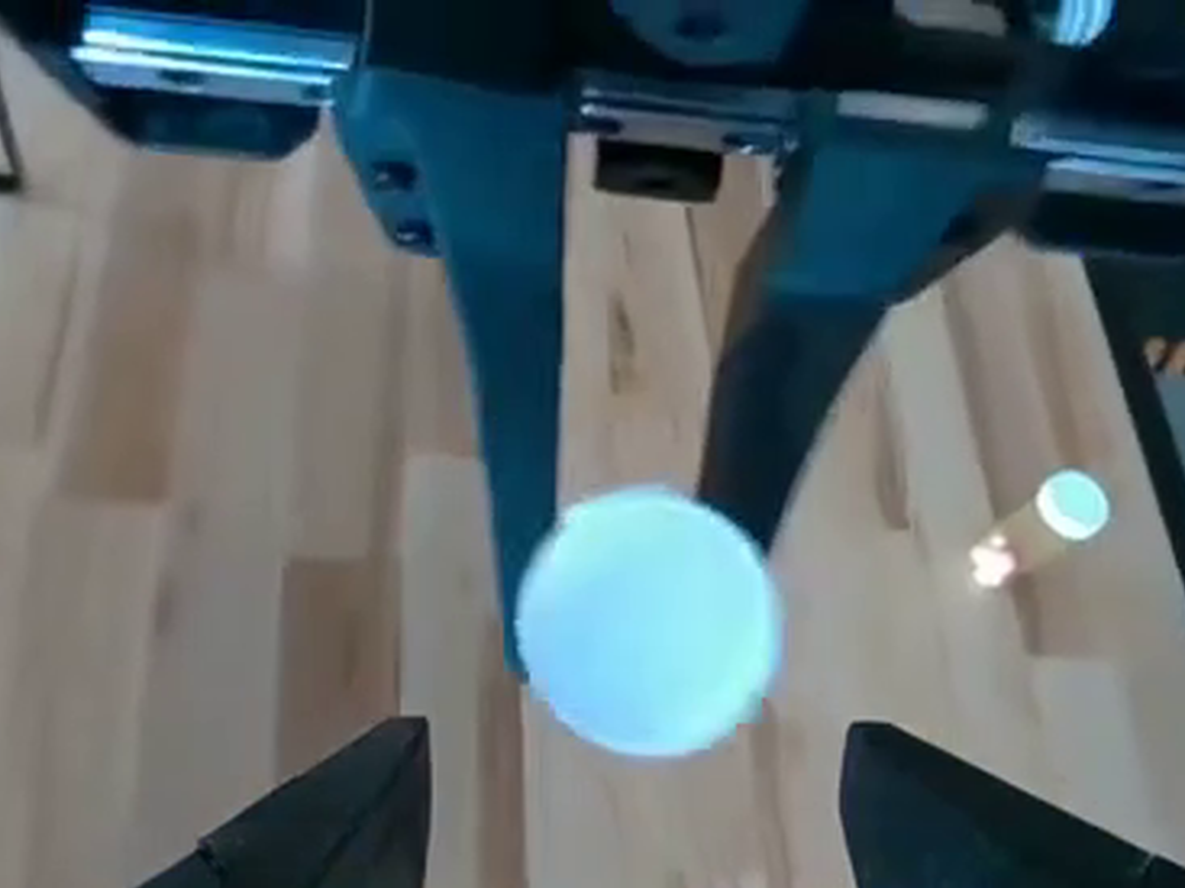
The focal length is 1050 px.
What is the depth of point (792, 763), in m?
0.398
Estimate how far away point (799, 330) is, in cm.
14.8
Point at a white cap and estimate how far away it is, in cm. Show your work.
Position in the image: (653, 611)
Edge pixels: (649, 489), (649, 757)
Apparent span = 757 - 489 = 268 px
Actual span ≈ 2.6 cm
Distance = focal length · actual span / apparent span = 1050 · 2.6 / 268 = 10.2 cm
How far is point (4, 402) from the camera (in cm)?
38.2
